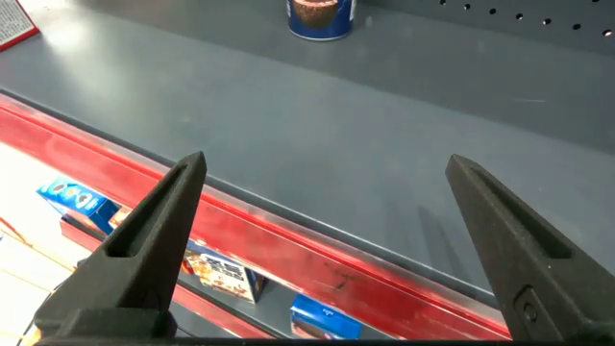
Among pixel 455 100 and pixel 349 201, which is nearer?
pixel 349 201

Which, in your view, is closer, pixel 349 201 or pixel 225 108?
pixel 349 201

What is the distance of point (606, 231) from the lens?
0.179 metres

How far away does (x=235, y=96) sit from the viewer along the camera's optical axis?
0.251 meters

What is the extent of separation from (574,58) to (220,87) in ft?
1.083

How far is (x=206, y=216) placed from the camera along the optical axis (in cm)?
19.7

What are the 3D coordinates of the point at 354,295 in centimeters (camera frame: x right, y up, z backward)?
(2.6, -6.6, -16.8)

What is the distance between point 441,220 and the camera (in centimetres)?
18.4

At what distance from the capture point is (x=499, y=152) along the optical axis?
0.716ft

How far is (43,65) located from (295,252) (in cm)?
26.7

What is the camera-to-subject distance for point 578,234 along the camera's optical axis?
178mm

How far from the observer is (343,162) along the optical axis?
0.211m

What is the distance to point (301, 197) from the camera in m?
0.194

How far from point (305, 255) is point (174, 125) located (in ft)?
0.447

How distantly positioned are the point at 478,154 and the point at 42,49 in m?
0.371

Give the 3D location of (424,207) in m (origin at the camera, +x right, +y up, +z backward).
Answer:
(0.072, -0.021, -0.190)

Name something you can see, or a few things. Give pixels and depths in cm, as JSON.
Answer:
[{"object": "shelf", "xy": [384, 115], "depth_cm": 24.1}]

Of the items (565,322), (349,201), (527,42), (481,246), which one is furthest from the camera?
(527,42)
